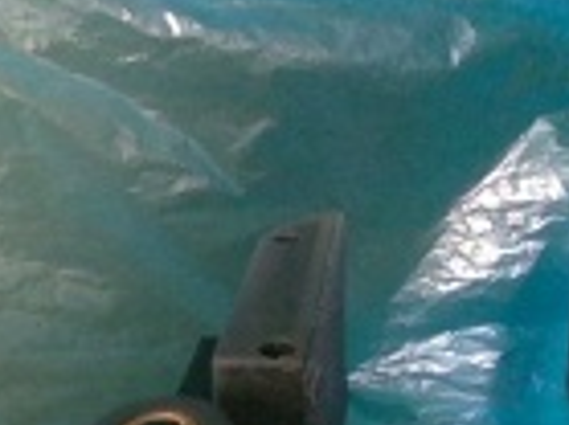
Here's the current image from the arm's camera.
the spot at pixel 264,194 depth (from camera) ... 18 cm
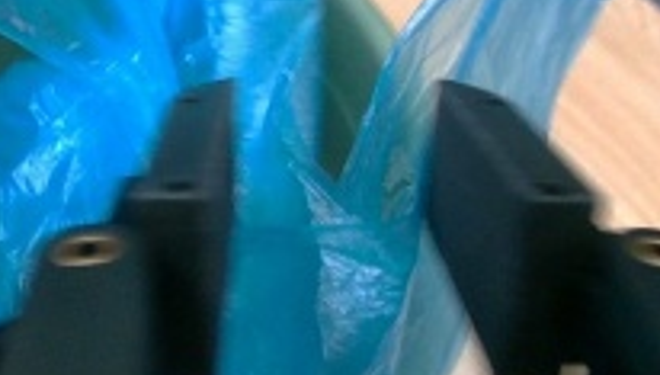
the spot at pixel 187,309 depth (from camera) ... 8 cm
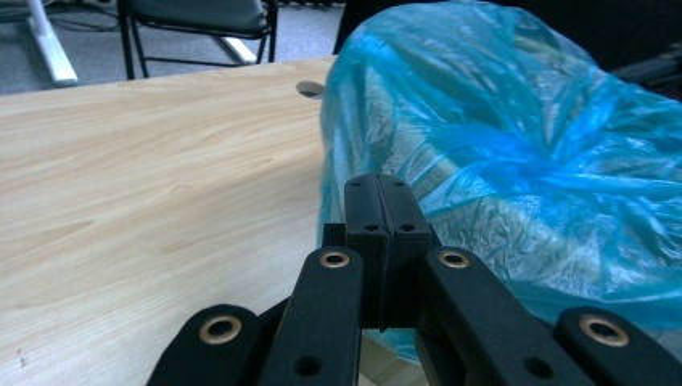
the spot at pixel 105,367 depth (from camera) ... 22 cm
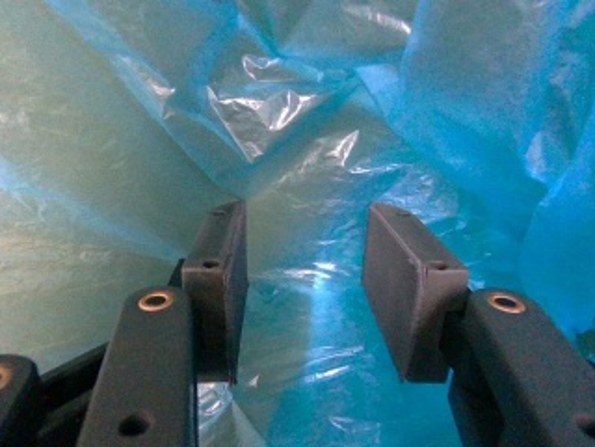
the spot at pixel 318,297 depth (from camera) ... 17 cm
